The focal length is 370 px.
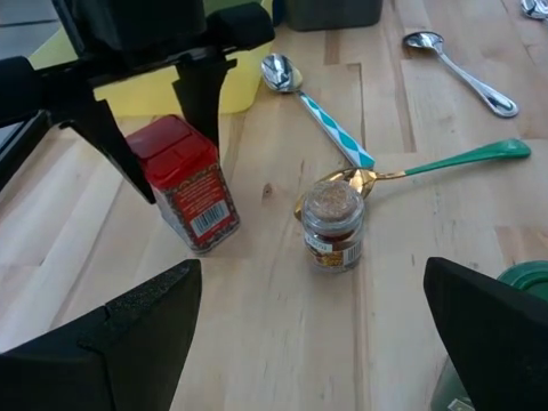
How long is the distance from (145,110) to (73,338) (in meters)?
0.39

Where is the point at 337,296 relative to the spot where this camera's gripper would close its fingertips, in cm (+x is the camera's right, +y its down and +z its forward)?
(3.0, 4.0, 13.6)

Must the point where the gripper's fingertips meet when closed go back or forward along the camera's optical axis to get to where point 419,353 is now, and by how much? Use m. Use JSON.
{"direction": "forward", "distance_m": 0.105}

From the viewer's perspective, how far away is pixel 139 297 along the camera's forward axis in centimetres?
8.0

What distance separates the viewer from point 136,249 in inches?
11.73

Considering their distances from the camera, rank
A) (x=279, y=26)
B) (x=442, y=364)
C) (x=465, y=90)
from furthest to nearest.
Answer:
(x=279, y=26) → (x=465, y=90) → (x=442, y=364)

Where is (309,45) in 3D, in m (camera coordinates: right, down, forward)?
(0.045, -0.202, 0.466)

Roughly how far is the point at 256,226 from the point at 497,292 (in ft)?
0.73

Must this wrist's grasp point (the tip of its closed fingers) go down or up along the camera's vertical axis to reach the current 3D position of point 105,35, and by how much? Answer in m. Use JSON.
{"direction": "up", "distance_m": 0.100}

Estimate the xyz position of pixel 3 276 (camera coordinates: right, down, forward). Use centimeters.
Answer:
(-21.9, 5.8, 30.1)

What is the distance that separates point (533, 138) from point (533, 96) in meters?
0.06

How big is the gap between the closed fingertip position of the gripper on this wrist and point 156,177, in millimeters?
150

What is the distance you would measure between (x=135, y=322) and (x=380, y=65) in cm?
41.5

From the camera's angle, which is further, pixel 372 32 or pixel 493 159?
pixel 372 32

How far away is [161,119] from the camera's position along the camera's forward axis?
265mm

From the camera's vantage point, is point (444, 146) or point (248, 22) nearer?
point (248, 22)

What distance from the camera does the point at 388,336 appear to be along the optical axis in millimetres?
223

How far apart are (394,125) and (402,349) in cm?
21.1

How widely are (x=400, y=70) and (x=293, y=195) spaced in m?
0.21

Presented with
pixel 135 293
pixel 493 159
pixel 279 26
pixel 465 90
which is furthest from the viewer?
pixel 279 26

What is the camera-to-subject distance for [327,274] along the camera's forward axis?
257mm

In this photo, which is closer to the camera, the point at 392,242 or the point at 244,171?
the point at 392,242

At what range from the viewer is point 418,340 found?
0.22 meters

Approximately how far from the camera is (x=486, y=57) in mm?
395

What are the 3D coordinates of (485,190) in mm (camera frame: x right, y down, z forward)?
(164, -12, 282)

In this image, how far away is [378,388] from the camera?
0.673 feet

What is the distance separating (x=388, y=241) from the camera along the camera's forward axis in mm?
266
